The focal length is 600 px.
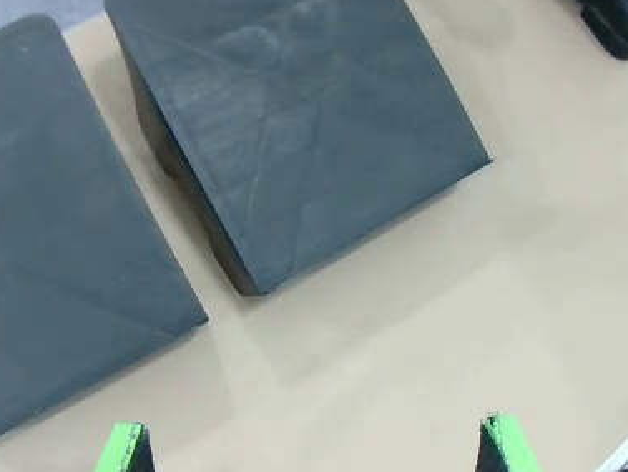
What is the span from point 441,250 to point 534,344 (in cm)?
11.6

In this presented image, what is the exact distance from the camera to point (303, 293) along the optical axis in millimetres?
469

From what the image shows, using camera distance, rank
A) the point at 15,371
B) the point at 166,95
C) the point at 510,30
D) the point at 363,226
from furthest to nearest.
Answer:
the point at 510,30
the point at 363,226
the point at 166,95
the point at 15,371

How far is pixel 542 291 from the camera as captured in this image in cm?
50.1

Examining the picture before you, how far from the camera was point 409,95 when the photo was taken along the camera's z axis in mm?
447

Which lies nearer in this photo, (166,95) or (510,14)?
(166,95)

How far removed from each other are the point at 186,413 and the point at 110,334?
0.10m

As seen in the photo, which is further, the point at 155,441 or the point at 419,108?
the point at 419,108

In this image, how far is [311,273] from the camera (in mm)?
475

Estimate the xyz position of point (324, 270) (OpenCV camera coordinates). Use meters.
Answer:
(0.009, 0.027, 0.477)

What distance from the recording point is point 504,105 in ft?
1.81

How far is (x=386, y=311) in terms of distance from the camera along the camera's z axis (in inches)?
18.71

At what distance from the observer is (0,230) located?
1.175ft

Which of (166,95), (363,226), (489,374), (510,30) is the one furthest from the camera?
(510,30)

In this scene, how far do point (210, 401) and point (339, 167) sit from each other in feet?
0.65

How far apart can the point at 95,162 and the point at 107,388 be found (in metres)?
0.17

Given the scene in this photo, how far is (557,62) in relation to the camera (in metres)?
0.58

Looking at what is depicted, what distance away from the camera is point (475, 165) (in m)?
0.46

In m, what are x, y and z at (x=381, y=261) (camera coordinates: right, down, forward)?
(0.055, 0.021, 0.486)

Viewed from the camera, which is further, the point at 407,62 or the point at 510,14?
the point at 510,14

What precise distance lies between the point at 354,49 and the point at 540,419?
338mm

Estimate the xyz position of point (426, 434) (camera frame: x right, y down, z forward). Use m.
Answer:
(0.090, 0.156, 0.451)

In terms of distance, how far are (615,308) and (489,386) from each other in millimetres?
153
